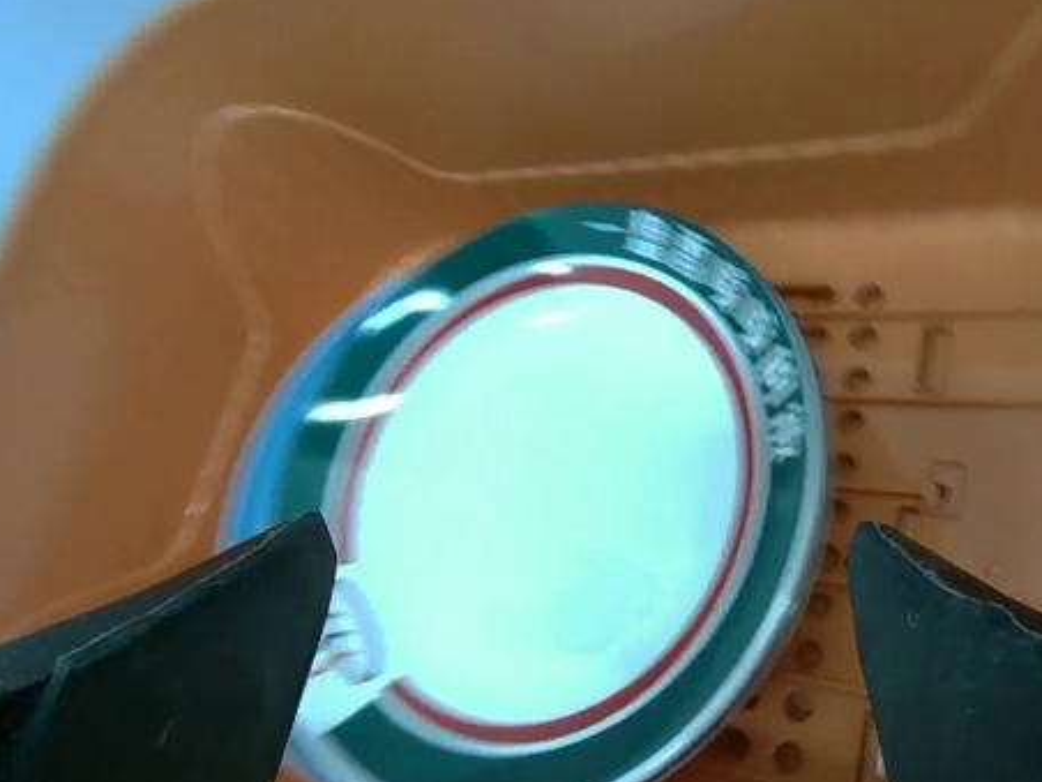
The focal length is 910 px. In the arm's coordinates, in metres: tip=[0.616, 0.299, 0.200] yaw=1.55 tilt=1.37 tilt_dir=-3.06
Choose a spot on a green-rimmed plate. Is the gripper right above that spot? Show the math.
Green-rimmed plate: at (556, 439)
Going straight down, the gripper lands at: (769, 660)
Offset right in the image ≈ -0.072 m
Offset up in the image ≈ 0.082 m
Image right, in the arm's axes = (cos(yaw), sin(yaw)) = (cos(1.55), sin(1.55)) = (0.021, 1.000)
Image up, in the arm's axes = (-sin(yaw), cos(yaw)) = (-1.000, 0.021)
Move = offset right * image right + offset up * image up = -0.072 * (0.021, 1.000) + 0.082 * (-1.000, 0.021) = (-0.084, -0.070) m
Target = tip + move = (0.616, 0.299) + (-0.084, -0.070) = (0.532, 0.229) m
Distance to move = sqrt((-0.084)^2 + (-0.070)^2) = 0.109 m
Lined up (within 0.02 m)? 0.109 >= 0.02, so no
